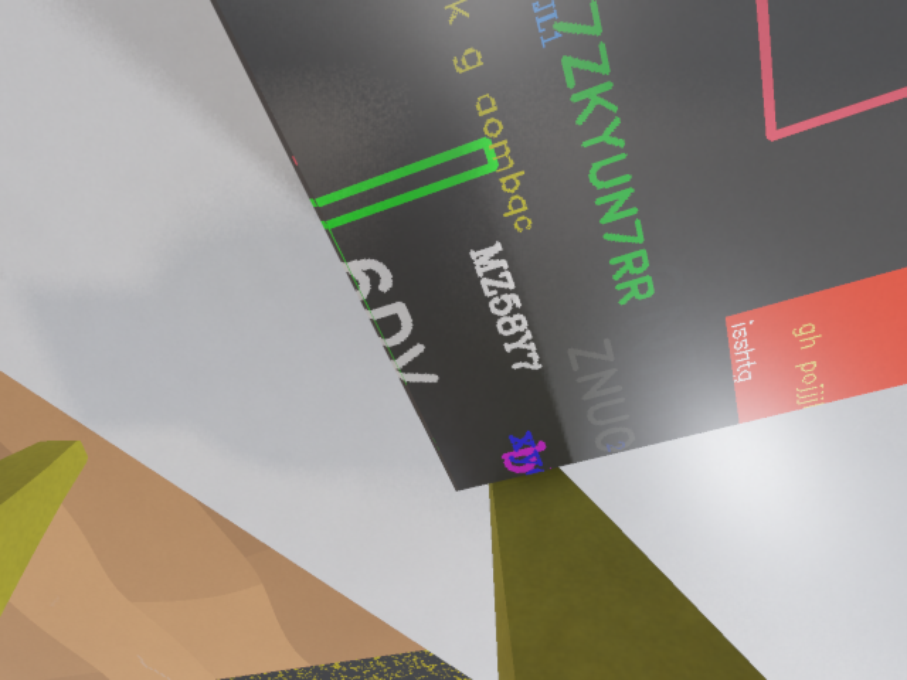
[INFO] end effector to the point at <702, 558> axial: 19 mm
[INFO] closer to TCP (the point at <160, 513>/the point at <900, 543>): the point at <160, 513>
[INFO] the point at <702, 558> left-right relation to gripper: right
[INFO] Up or down in image to aim the fingers at the point at <702, 558>: down
